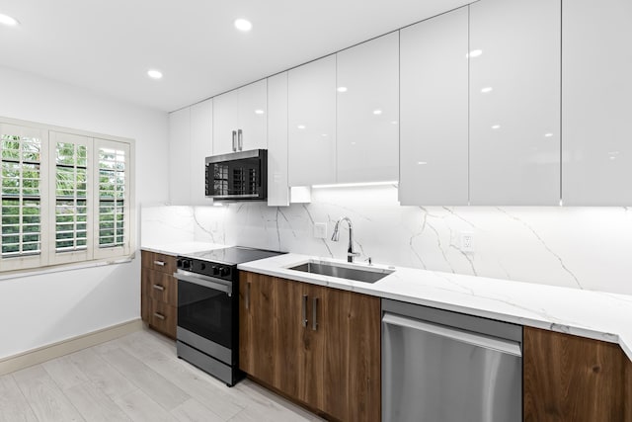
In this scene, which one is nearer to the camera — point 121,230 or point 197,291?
point 197,291

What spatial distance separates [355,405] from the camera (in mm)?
1681

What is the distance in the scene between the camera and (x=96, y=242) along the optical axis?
2.92m

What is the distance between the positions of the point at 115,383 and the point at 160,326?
0.74 m

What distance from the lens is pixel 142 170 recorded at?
130 inches

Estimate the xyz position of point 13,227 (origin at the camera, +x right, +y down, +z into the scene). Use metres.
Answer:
(-2.44, 0.14, 2.42)

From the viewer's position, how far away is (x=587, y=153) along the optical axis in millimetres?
1327

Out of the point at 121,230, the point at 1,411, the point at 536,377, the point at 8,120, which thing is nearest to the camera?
the point at 536,377

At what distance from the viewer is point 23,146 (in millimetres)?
2469

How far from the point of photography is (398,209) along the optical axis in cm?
213

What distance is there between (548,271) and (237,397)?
6.96 ft

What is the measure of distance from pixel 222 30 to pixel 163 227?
236 cm

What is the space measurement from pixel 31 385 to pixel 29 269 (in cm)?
91

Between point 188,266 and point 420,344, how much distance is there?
6.30 ft

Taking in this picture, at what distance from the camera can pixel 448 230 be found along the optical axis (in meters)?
1.95

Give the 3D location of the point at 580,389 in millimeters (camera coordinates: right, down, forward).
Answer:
(985, 666, 1123)

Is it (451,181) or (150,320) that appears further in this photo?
(150,320)

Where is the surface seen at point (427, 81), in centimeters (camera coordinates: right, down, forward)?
(64, -74, 173)

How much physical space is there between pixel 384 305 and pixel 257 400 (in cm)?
124

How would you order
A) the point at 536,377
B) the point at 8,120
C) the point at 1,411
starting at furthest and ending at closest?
1. the point at 8,120
2. the point at 1,411
3. the point at 536,377

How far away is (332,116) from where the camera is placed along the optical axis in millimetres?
2102

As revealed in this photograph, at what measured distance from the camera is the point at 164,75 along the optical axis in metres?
2.51

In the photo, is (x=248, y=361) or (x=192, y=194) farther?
(x=192, y=194)
